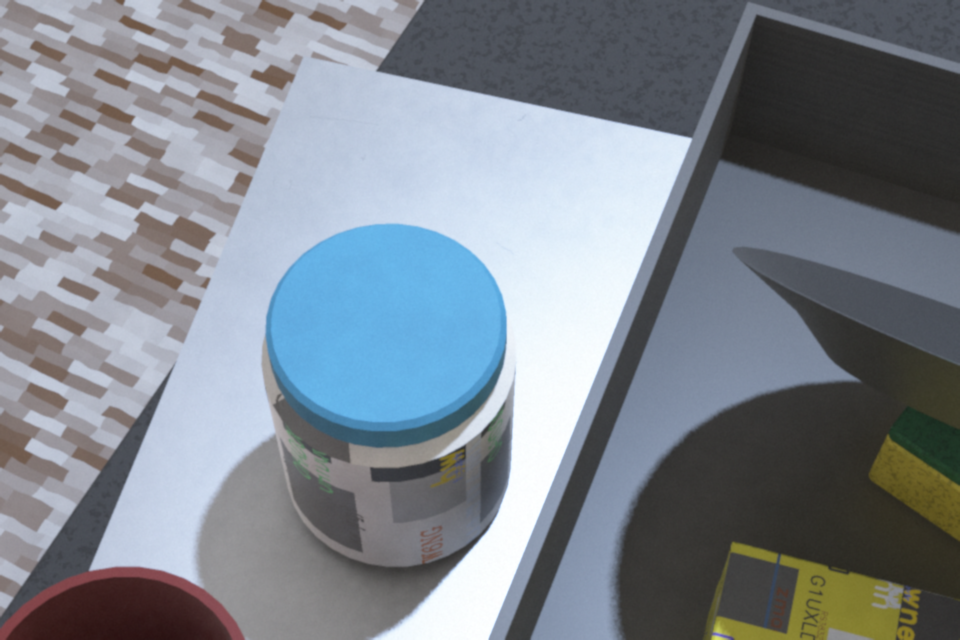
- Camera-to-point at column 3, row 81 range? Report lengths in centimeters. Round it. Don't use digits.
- one hundred eighty-seven centimetres
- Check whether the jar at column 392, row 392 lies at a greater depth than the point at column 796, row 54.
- no
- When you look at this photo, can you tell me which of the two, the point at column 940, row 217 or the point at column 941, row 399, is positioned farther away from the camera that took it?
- the point at column 940, row 217
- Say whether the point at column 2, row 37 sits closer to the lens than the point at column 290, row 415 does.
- no
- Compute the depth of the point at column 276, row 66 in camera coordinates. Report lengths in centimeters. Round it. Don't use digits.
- one hundred eighty-eight centimetres
